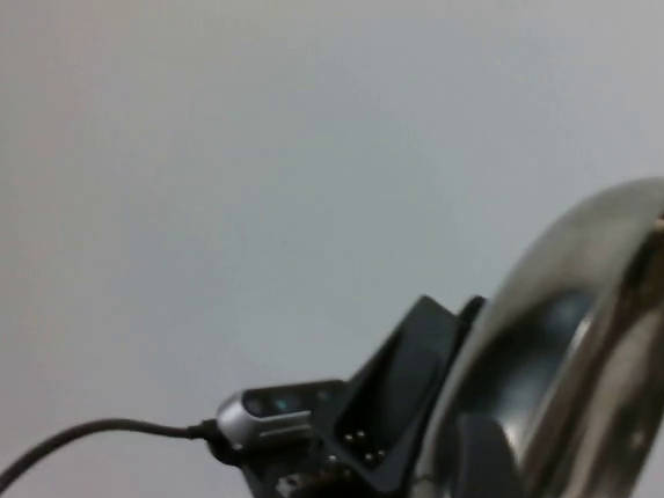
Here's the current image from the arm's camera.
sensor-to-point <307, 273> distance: 64 centimeters.
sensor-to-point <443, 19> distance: 53 centimeters.
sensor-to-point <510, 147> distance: 54 centimeters.
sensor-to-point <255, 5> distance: 58 centimeters.
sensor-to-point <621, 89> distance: 49 centimeters.
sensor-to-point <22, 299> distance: 73 centimeters.
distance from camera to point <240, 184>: 63 centimeters.
